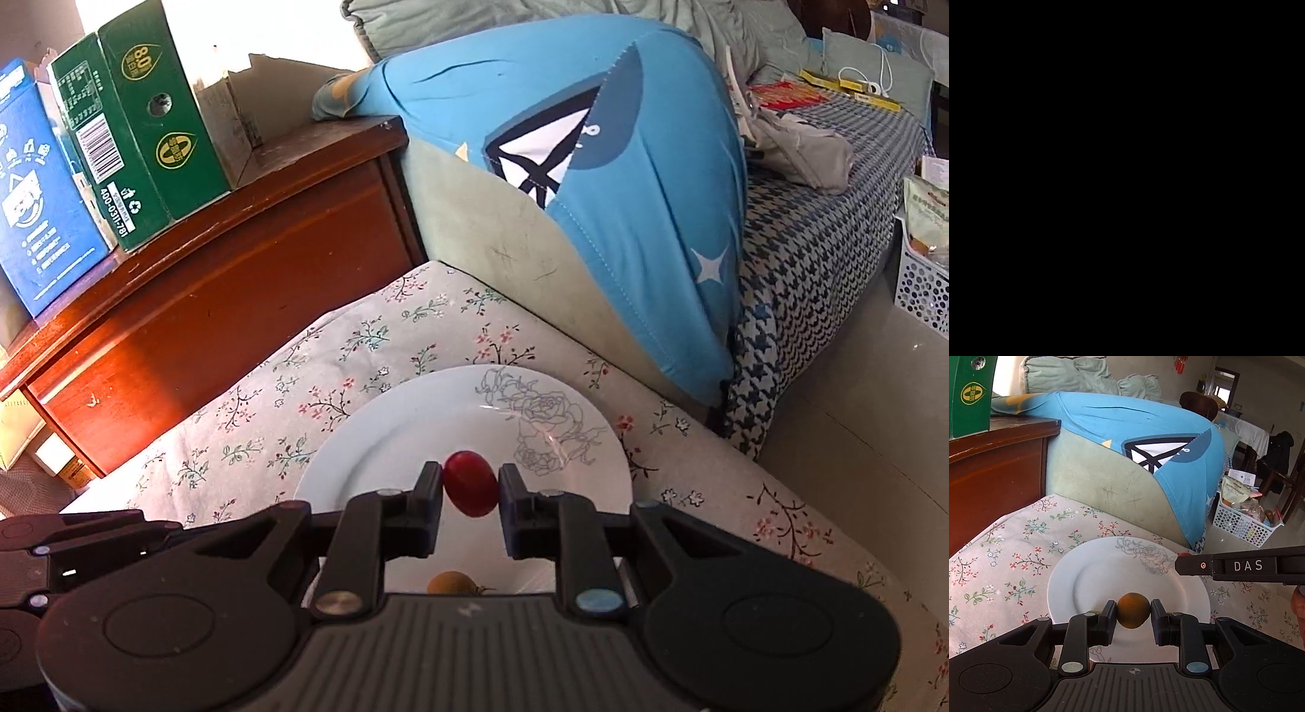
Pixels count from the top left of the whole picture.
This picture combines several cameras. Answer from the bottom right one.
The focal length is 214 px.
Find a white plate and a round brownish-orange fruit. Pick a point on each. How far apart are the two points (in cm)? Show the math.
White plate: pixel (1089, 582), depth ≈ 26.5 cm
Round brownish-orange fruit: pixel (1134, 610), depth ≈ 13.9 cm
Offset across the image ≈ 5.7 cm
Depth offset = 26.5 - 13.9 = 12.6 cm
Straight-line distance = √(offset across the image² + depth offset²) = √(5.7² + 12.6²) = 13.8 cm
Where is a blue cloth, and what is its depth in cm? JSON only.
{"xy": [1135, 430], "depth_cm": 29.0}
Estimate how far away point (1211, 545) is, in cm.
113.0
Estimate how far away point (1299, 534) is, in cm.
188.6
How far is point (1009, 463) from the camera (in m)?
0.283
